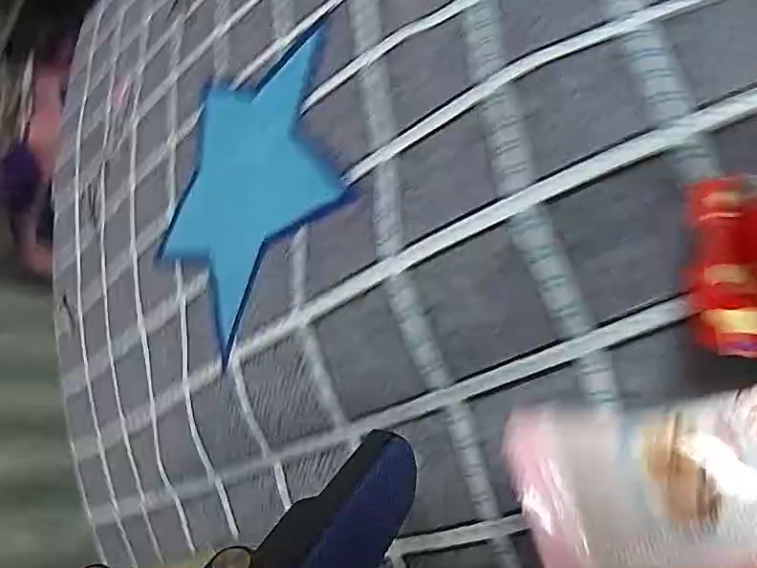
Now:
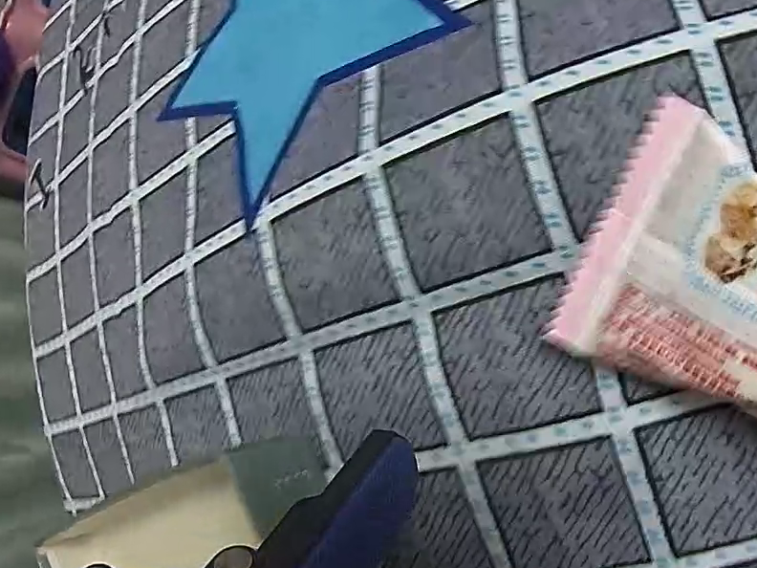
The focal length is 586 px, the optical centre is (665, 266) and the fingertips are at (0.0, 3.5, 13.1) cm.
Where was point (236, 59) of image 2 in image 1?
[204, 218]
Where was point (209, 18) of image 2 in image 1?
[182, 177]
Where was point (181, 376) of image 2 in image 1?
[191, 482]
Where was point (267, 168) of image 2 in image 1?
[233, 316]
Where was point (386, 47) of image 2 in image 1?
[307, 213]
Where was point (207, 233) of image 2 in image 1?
[197, 368]
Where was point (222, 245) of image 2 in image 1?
[208, 380]
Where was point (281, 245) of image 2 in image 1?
[248, 383]
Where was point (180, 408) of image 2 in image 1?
[193, 509]
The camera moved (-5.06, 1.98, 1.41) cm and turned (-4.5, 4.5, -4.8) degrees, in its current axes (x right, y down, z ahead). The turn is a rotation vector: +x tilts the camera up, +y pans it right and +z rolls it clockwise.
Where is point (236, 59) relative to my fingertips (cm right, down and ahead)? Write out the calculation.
Match in image 1: (204, 218)
Lens distortion: too large to triangulate
Estimated depth ≈ 14.6 cm
Right of the camera ≈ -14.1 cm
Down from the camera ≈ -6.8 cm
From the fingertips = (right, down, depth) − fingertips = (-14.1, -6.8, 14.6) − (0.0, 3.5, 13.1) = (-14.1, -10.3, 1.5) cm
Is that point where the fingertips would close? no
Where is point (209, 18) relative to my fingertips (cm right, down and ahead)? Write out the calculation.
Match in image 1: (182, 177)
Lens distortion: too large to triangulate
Estimated depth ≈ 14.9 cm
Right of the camera ≈ -16.4 cm
Down from the camera ≈ -8.9 cm
From the fingertips = (right, down, depth) − fingertips = (-16.4, -8.9, 14.9) − (0.0, 3.5, 13.1) = (-16.4, -12.4, 1.8) cm
Is that point where the fingertips would close? no
